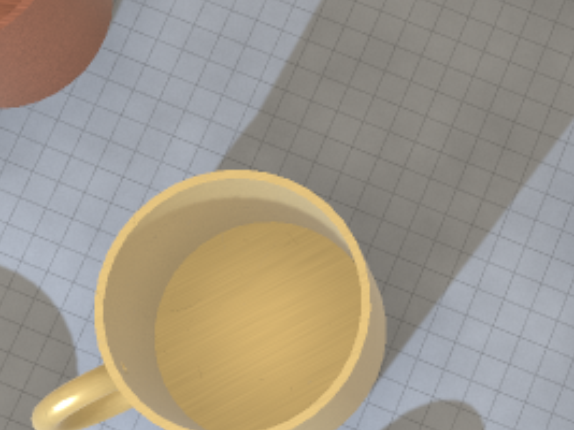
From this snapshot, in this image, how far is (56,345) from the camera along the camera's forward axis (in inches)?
26.32

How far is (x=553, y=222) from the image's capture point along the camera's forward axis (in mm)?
654

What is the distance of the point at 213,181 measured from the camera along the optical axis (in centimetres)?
57.9

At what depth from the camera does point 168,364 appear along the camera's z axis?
658 mm

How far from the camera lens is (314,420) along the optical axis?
0.576m

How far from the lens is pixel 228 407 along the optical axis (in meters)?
0.653

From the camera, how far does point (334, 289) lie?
0.656 meters

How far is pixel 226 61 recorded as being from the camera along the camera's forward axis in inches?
26.80

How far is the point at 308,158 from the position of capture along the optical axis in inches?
26.38

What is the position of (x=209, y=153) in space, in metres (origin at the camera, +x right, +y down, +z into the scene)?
(-0.030, -0.024, 0.675)
